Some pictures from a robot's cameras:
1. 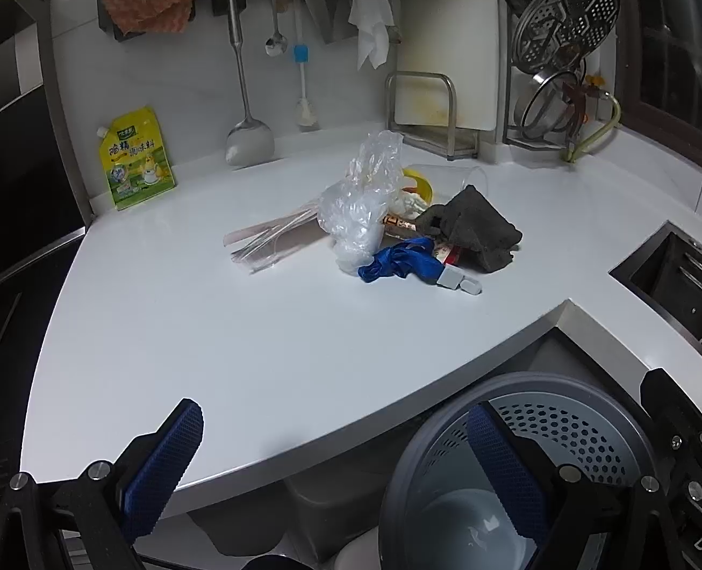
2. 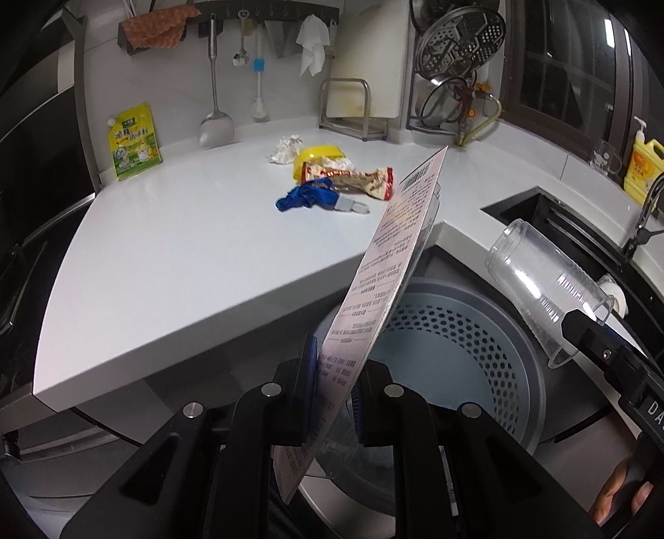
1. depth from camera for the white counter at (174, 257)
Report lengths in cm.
About 21.4cm.
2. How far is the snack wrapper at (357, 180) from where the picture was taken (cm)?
About 29.9cm.
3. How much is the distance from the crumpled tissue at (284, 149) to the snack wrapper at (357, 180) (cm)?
About 17.6cm.
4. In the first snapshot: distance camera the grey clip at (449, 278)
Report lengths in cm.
About 26.1cm.
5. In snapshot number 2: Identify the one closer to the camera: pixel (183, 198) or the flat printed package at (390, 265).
The flat printed package at (390, 265).
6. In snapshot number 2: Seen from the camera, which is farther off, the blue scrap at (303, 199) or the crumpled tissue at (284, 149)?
The crumpled tissue.
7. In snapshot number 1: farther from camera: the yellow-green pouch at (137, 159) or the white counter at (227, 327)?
The yellow-green pouch.
